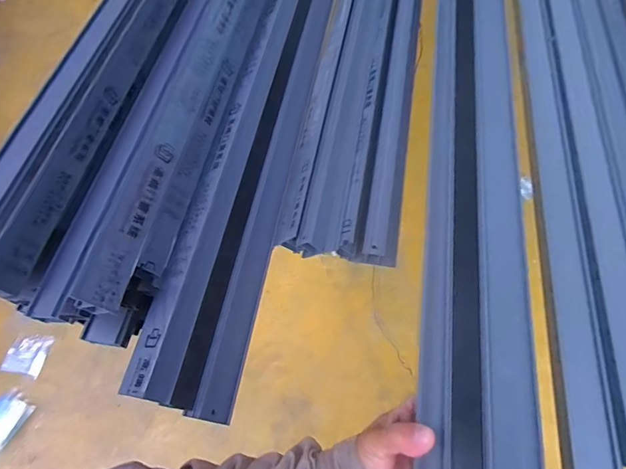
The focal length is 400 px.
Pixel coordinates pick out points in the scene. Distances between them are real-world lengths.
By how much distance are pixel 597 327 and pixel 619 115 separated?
1.094 feet

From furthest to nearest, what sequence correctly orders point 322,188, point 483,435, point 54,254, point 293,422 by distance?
1. point 293,422
2. point 322,188
3. point 54,254
4. point 483,435

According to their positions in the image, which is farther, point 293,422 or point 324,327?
point 324,327

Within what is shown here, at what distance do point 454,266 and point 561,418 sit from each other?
192 millimetres

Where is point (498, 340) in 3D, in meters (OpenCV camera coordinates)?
(0.189, 0.108, 0.415)

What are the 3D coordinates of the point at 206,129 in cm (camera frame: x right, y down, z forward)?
(-13.5, -13.2, 50.8)

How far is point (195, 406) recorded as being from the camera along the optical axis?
39.9cm

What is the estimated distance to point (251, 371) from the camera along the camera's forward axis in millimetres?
1530

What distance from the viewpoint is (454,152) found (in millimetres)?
549

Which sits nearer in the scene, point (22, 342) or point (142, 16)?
point (142, 16)

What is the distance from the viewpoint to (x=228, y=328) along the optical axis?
0.444 metres

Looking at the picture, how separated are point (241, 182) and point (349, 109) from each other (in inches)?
8.19

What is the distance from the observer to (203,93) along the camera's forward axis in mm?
498

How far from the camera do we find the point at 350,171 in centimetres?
54.2

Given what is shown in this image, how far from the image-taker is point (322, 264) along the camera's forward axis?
172.6 centimetres

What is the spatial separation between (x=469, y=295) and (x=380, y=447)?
0.187 metres

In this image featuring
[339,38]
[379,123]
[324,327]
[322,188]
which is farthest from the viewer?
[324,327]

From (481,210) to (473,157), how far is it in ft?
0.287

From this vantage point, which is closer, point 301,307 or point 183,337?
point 183,337

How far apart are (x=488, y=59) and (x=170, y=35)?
488mm

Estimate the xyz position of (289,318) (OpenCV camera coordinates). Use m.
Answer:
(-0.093, 0.330, 1.585)

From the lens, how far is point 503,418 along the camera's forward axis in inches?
15.04

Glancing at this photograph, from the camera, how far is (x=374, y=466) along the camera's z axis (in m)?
0.370
